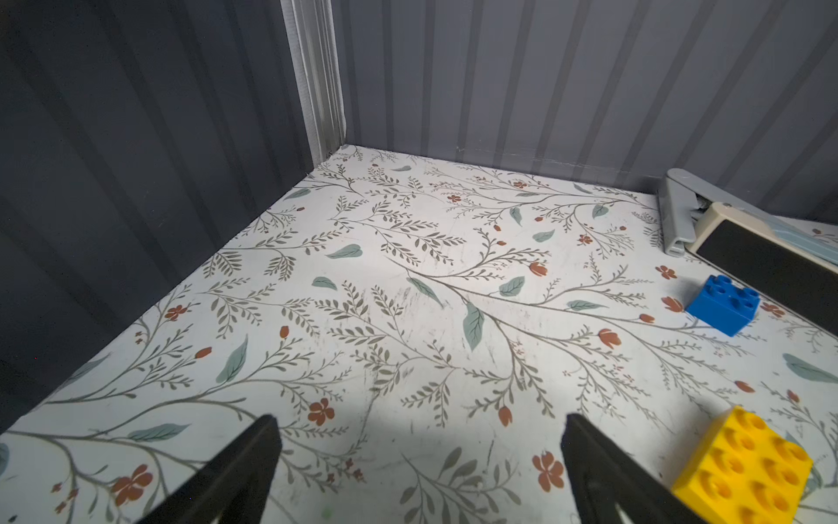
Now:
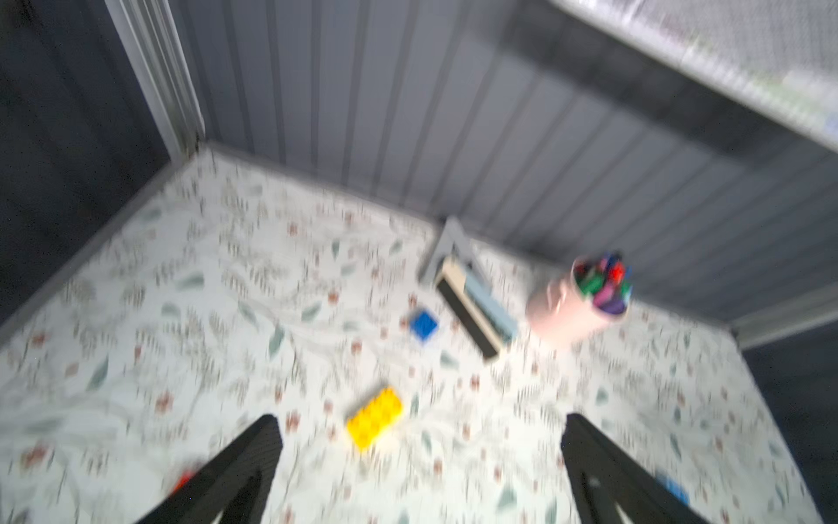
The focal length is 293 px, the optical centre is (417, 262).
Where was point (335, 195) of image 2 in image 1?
[493, 170]
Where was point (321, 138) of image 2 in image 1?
[476, 100]
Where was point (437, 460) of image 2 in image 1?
out of view
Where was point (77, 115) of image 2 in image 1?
[246, 77]
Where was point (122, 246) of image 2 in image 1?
[272, 221]
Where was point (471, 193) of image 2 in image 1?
[701, 127]
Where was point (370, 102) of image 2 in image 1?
[550, 20]
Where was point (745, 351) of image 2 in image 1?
out of view
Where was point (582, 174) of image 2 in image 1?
out of view
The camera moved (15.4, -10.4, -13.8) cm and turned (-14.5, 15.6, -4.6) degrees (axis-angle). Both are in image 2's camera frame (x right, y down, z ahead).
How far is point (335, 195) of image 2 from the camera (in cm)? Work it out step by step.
Match in image 1: (493, 170)
Lens distortion: small
With the camera's turn undone = (493, 170) rotated by (14.5, -15.6, 4.6) degrees = (426, 89)
Parallax in y = 89 - 195 = -106 px
Pixels from centre = 89 - 262 = -173 px
Depth = (focal length * move down - pixels from centre * move ahead) / parallax = (293 * (-10.4) - (-173) * (-13.8)) / (-106) = (-3047.2 - 2387.4) / (-106) = -5434.6 / (-106) = 51.3 cm
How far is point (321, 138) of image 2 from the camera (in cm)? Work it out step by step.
Match in image 1: (476, 100)
Lens distortion: small, but non-square pixels can throw off triangulation
Estimated depth ≈ 47.7 cm
